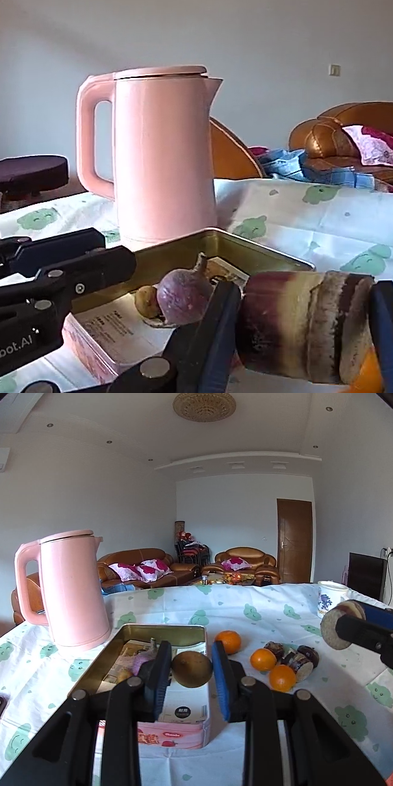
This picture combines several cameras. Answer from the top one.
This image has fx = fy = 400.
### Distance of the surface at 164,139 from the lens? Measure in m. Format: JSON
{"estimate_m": 0.48}

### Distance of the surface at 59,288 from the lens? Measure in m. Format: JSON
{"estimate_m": 0.17}

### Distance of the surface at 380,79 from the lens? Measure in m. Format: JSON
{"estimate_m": 3.00}

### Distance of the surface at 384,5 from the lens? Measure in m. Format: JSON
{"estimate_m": 2.86}

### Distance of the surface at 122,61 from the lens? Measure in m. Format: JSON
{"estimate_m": 2.47}

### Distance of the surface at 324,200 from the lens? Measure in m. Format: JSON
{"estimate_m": 0.52}

